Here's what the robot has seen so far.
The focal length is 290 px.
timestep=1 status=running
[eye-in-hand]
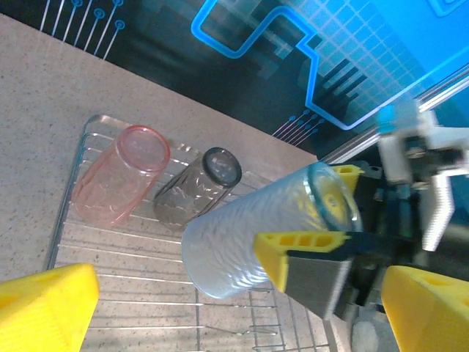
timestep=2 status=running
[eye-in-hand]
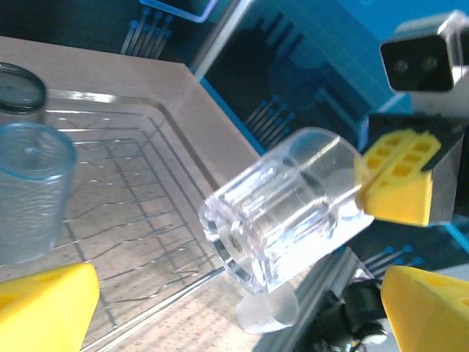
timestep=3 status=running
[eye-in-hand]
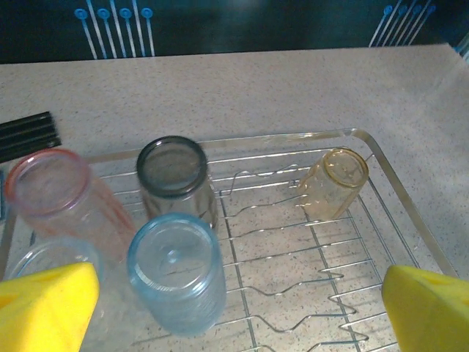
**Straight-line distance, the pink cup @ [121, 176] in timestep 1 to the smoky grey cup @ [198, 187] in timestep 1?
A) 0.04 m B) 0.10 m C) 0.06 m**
B

